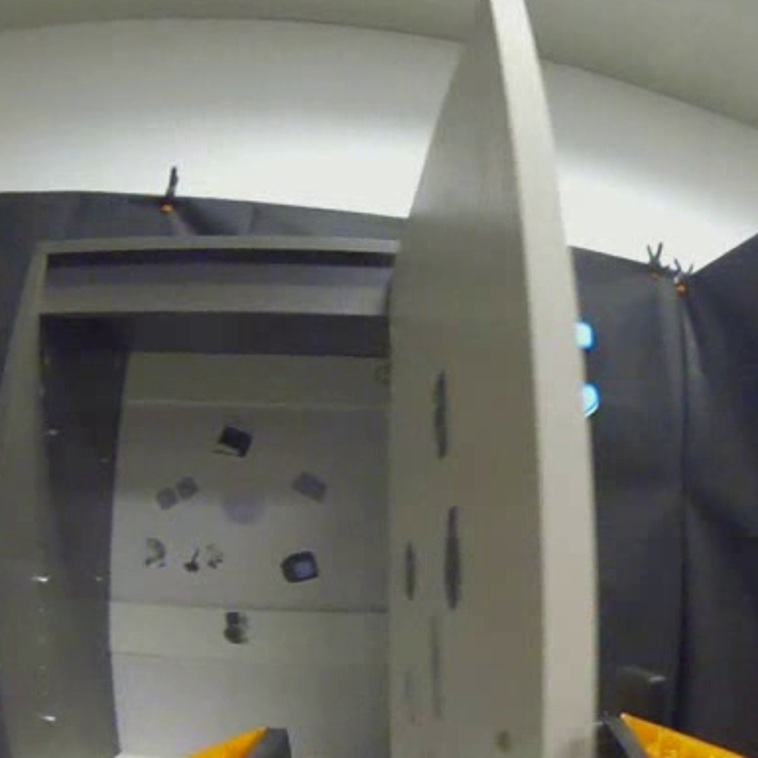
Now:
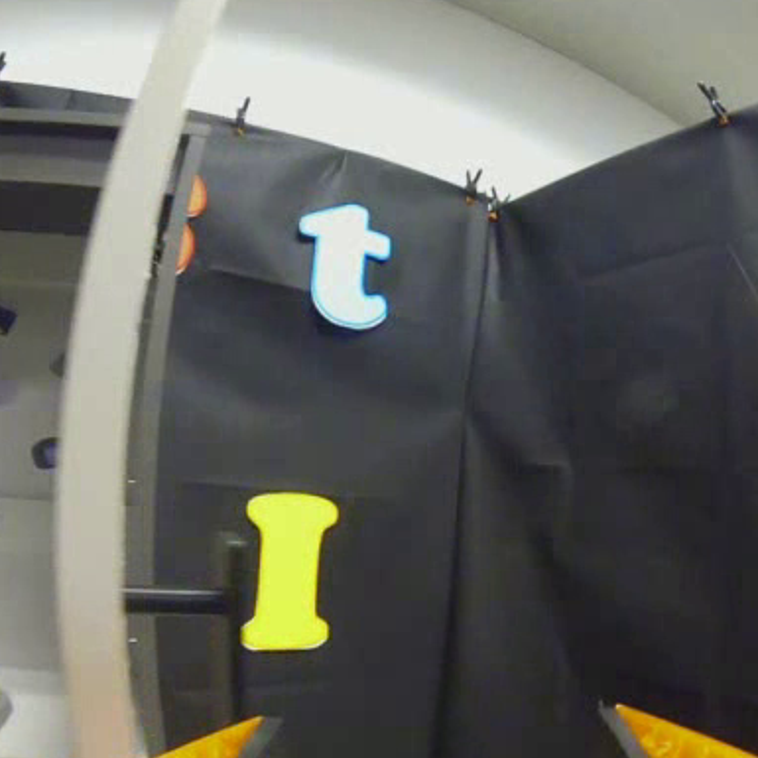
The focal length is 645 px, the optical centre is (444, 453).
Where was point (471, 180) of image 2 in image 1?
[653, 255]
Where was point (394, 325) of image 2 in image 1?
[606, 412]
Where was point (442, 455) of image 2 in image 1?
[667, 533]
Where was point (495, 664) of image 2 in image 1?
[730, 735]
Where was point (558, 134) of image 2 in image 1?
[734, 200]
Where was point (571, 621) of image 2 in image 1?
out of view
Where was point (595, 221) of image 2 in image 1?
out of view
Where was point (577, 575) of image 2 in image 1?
out of view
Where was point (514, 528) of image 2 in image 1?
[745, 599]
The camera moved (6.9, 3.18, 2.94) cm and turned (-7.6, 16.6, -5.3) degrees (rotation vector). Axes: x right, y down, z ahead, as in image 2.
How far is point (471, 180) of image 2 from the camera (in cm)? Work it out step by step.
Match in image 1: (653, 255)
Lens distortion: too large to triangulate
Depth by eye ≈ 138.5 cm
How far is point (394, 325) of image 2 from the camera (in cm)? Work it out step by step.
Match in image 1: (606, 412)
Lens distortion: too large to triangulate
Depth by eye ≈ 126.7 cm
